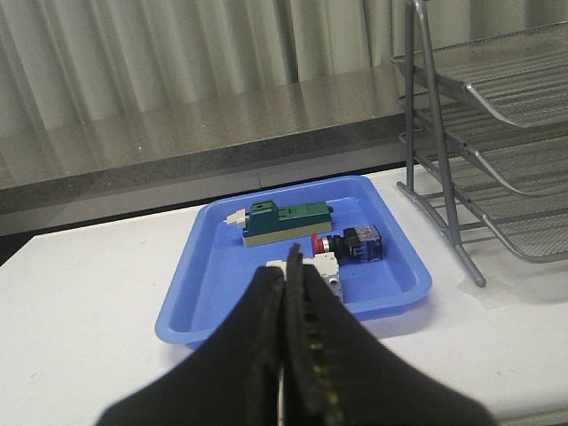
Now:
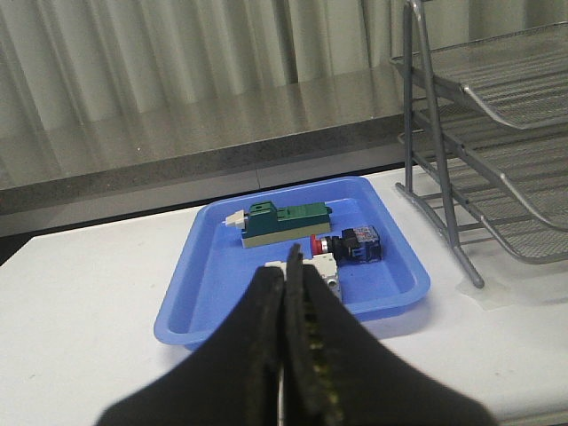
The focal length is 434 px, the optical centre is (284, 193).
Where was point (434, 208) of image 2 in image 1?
[435, 207]
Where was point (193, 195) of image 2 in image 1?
[193, 194]
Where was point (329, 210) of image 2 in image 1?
[330, 209]
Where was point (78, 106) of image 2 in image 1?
[79, 105]
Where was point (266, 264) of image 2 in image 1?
[267, 263]
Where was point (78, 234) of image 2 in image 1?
[79, 233]
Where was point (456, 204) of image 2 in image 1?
[458, 203]
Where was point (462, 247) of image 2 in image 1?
[464, 246]
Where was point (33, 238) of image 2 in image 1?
[34, 237]
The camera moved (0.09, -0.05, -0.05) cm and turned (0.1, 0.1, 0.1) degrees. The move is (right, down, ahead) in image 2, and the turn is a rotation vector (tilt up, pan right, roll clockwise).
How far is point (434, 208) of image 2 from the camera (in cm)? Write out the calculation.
Same point in image 1: (435, 207)
Lens distortion: small
Corrected for the turn = (435, 207) rotated by (-0.1, -0.1, -0.1) degrees = (434, 207)
Shift in y = 207 - 208 = -1 px, too small to triangulate
Estimated depth ~ 57.8 cm
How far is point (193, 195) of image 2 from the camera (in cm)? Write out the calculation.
Same point in image 1: (193, 194)
Lens distortion: small
Corrected for the turn = (193, 194) rotated by (-0.1, -0.1, -0.1) degrees = (192, 195)
Shift in x = 192 - 193 = -1 px, too small to triangulate
Estimated depth ~ 77.2 cm
